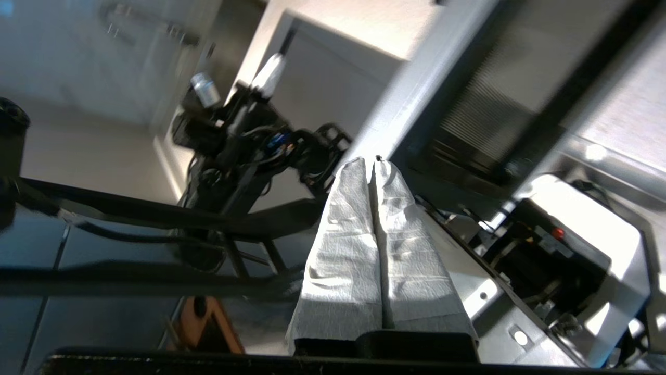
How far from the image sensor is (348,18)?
2.363 feet

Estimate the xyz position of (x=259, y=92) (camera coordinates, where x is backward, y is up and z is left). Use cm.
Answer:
(-55.7, 15.8, 12.1)

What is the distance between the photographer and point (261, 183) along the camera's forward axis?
2.096ft

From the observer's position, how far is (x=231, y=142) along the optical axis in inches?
23.15

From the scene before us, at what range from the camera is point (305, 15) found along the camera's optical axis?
846mm

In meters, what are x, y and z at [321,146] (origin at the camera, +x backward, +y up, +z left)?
(-0.667, 0.084, 0.023)

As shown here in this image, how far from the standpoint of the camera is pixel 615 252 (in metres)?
0.786

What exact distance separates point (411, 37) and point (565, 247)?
67.4cm

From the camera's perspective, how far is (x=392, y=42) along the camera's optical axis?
2.026 ft

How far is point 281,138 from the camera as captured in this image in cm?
61.6

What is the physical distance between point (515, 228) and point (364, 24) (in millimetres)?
696

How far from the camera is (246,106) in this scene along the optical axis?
566mm

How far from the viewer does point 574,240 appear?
2.773 feet

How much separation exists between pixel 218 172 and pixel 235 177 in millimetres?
32

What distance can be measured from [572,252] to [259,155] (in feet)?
2.647

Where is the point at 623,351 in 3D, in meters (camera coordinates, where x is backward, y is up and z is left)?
(-0.789, -0.384, -0.684)
